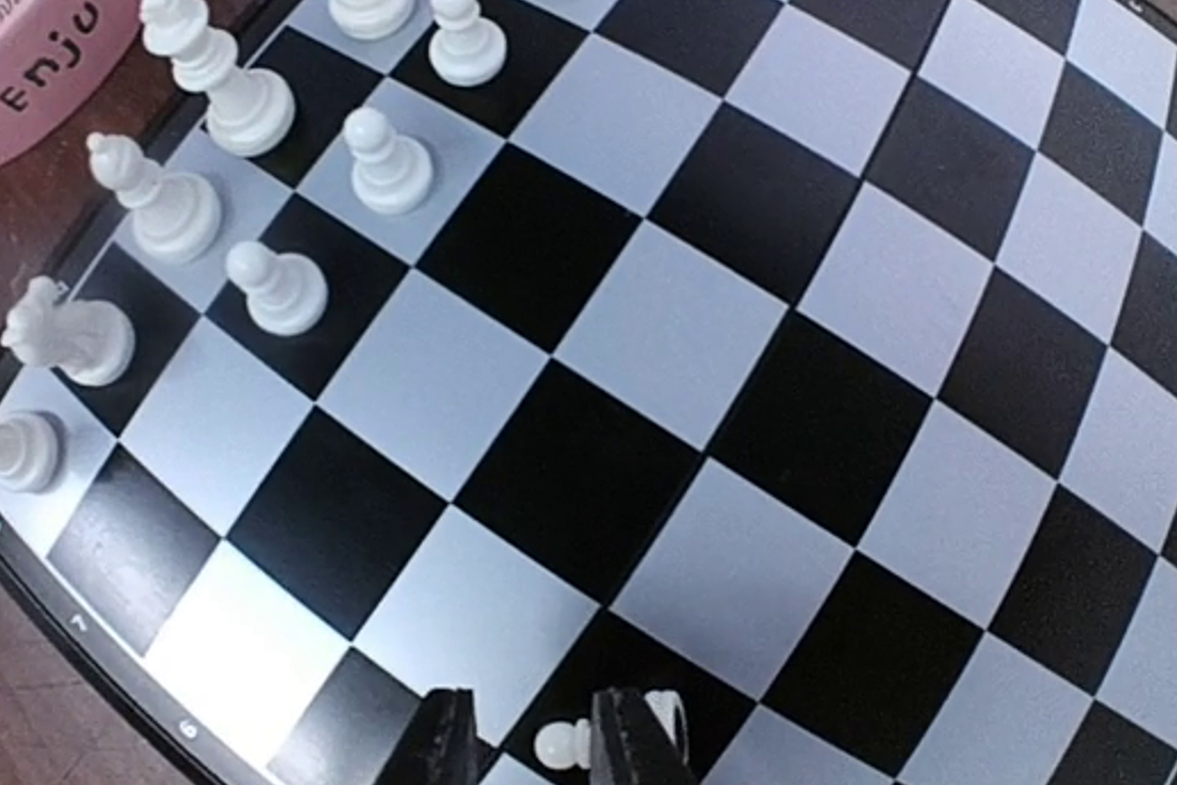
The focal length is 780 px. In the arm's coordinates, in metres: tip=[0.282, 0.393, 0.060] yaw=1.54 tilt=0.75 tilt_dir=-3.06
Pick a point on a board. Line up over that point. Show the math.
Board: at (778, 382)
Going straight down, the gripper lands at: (551, 691)
Offset right in the picture ~ 0.042 m
Offset up in the picture ~ 0.052 m
Picture right, in the arm's axes = (cos(yaw), sin(yaw)) = (cos(1.54), sin(1.54)) = (0.031, 1.000)
Picture up, in the arm's axes = (-sin(yaw), cos(yaw)) = (-1.000, 0.031)
Move = offset right * picture right + offset up * picture up = 0.042 * (0.031, 1.000) + 0.052 * (-1.000, 0.031) = (-0.051, 0.044) m
Goal = tip + move = (0.282, 0.393) + (-0.051, 0.044) = (0.231, 0.437) m
Distance to move = sqrt((-0.051)**2 + 0.044**2) = 0.067 m
Lined up to begin with (within 0.02 m)? 0.067 >= 0.02, so no
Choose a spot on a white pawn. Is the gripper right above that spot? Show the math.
White pawn: at (471, 46)
Going straight down, the gripper lands at: (551, 691)
Offset right in the picture ~ -0.012 m
Offset up in the picture ~ 0.121 m
Picture right, in the arm's axes = (cos(yaw), sin(yaw)) = (cos(1.54), sin(1.54)) = (0.031, 1.000)
Picture up, in the arm's axes = (-sin(yaw), cos(yaw)) = (-1.000, 0.031)
Move = offset right * picture right + offset up * picture up = -0.012 * (0.031, 1.000) + 0.121 * (-1.000, 0.031) = (-0.121, -0.008) m
Goal = tip + move = (0.282, 0.393) + (-0.121, -0.008) = (0.161, 0.385) m
Distance to move = sqrt((-0.121)**2 + (-0.008)**2) = 0.121 m
Lined up (within 0.02 m)? 0.121 >= 0.02, so no
